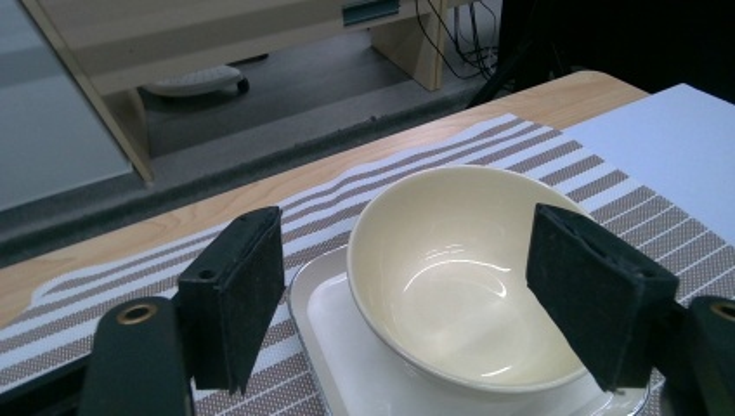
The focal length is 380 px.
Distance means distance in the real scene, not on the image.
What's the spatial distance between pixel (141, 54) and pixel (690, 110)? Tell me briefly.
Estimated: 1228 millimetres.
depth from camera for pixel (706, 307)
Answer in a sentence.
I'd say 60 millimetres.
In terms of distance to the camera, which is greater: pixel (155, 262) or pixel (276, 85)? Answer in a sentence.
Pixel (276, 85) lies farther out.
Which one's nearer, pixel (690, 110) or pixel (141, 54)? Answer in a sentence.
Pixel (690, 110) is the nearer one.
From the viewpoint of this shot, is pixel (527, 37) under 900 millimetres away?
no
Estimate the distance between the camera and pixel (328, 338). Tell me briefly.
Roughly 214 millimetres from the viewpoint.
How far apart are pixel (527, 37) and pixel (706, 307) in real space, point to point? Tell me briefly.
Roughly 1345 millimetres.
